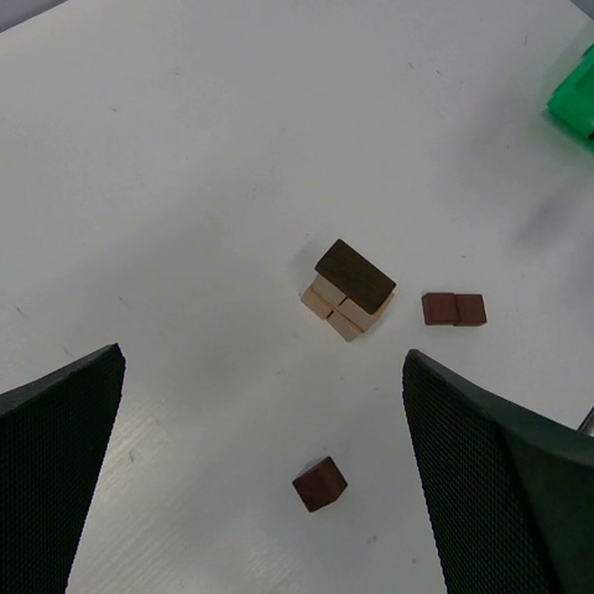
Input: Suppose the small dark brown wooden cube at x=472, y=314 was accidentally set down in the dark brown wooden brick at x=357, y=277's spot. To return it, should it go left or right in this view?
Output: right
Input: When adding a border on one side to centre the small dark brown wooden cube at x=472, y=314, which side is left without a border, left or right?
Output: left
